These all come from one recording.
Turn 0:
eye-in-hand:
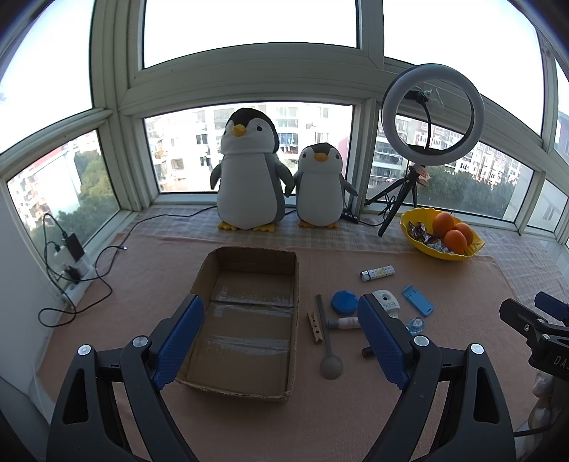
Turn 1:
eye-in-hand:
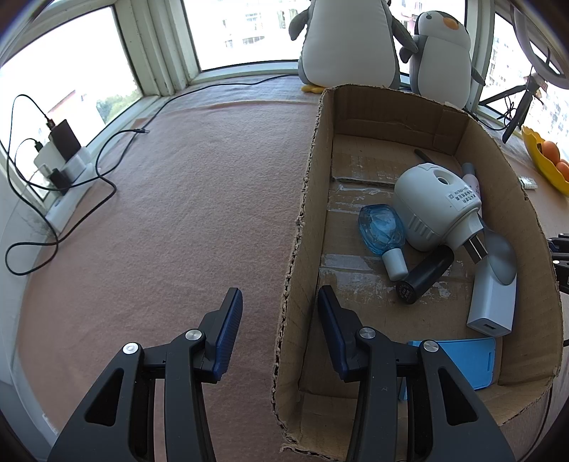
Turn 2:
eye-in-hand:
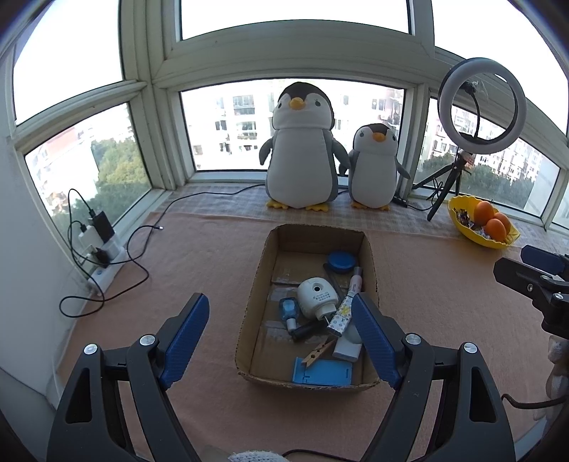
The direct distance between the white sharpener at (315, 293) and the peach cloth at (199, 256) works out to 256 millimeters.
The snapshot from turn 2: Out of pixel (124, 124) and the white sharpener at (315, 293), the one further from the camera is pixel (124, 124).
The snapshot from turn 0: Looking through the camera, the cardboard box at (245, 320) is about 353 millimeters away.
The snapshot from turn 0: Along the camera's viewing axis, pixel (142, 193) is 633 millimeters out.
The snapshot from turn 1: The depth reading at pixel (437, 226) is 105 millimeters.
